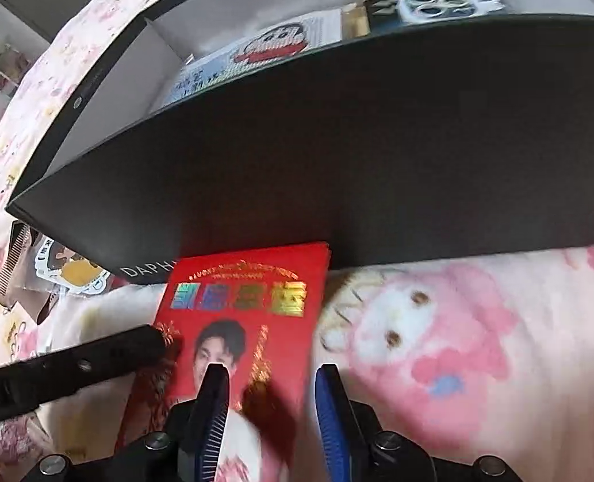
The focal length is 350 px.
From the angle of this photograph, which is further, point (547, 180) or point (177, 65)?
point (177, 65)

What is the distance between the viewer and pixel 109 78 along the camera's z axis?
0.225m

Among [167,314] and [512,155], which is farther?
[167,314]

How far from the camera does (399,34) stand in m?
0.071

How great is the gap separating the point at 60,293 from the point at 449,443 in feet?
0.925

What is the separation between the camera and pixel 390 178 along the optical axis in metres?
0.112

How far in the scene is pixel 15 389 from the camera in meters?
0.092

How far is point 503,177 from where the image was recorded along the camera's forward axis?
102 millimetres

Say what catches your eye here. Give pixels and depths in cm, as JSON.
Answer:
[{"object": "cartoon-print card", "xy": [269, 44], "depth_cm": 22.4}]

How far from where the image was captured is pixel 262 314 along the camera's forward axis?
139 millimetres

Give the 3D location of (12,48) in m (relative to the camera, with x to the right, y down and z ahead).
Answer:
(-1.864, -1.406, 1.585)

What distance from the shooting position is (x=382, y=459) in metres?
0.068

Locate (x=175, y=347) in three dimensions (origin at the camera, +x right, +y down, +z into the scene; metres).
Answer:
(-0.054, 0.047, 0.148)

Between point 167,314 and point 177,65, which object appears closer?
point 167,314

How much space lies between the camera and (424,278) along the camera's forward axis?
0.460 feet

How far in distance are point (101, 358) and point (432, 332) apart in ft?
0.446

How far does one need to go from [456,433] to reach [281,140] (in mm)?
116
